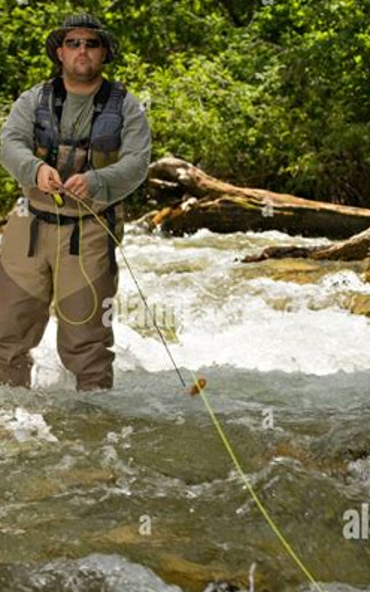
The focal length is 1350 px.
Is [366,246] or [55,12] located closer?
[366,246]

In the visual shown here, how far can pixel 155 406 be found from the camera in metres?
7.86

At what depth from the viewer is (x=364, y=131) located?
16635mm

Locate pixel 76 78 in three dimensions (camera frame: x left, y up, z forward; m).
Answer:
(0.60, 1.21, 7.54)

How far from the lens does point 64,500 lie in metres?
6.03

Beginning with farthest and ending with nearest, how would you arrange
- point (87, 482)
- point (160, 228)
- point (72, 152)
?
1. point (160, 228)
2. point (72, 152)
3. point (87, 482)

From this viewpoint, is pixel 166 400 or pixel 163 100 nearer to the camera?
pixel 166 400

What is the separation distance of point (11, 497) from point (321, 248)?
752 cm

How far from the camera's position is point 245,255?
13.7m

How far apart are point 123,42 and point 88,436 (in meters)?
13.2

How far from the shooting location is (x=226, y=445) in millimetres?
6956

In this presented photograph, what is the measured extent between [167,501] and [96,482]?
435 millimetres

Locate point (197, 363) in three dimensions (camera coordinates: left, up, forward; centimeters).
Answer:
(-9, -48, 967)

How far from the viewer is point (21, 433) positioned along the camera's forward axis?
7.16m

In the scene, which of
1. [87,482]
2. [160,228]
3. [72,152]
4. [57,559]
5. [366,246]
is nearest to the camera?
[57,559]

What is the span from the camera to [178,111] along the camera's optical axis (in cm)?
1746

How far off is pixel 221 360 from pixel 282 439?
9.28 ft

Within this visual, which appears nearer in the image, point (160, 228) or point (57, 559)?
point (57, 559)

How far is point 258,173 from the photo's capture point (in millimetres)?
17835

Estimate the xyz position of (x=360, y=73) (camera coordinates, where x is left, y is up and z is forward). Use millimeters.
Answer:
(-2210, 2801, 17264)

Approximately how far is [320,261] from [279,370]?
3851 mm

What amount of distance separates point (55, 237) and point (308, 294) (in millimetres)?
4229

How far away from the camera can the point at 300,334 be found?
10.3 meters
